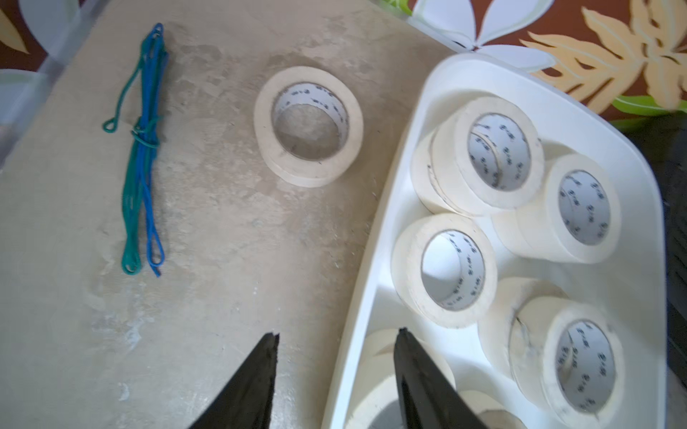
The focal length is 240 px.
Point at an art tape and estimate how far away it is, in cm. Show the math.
Location: (583, 194)
Opposite edges: (539, 193), (605, 258)
Apparent size = √((605 - 539)² + (258 - 193)²) = 93 px
Actual size ≈ 10.7 cm
Distance from the camera = focal length · actual size / apparent size = 240 · 10.7 / 93 = 27.6 cm
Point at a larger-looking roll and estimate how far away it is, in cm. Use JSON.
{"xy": [502, 179], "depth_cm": 28.4}
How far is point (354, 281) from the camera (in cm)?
27.0
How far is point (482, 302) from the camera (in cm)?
26.2
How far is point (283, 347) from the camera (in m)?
0.244
